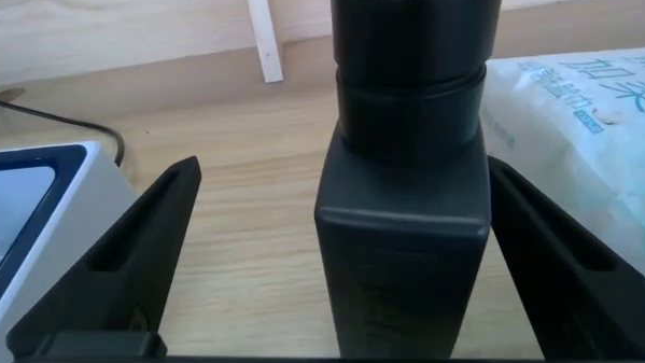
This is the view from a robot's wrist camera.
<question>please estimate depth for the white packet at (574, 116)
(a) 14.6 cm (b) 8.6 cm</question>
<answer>(a)</answer>
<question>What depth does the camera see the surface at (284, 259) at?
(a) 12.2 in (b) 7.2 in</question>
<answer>(b)</answer>
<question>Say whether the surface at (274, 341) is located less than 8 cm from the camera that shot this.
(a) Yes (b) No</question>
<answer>(b)</answer>
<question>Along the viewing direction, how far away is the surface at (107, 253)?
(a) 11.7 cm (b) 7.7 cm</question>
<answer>(b)</answer>
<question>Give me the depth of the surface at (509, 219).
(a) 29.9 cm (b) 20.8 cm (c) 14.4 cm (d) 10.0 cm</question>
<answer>(d)</answer>
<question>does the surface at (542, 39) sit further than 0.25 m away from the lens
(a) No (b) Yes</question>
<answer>(b)</answer>
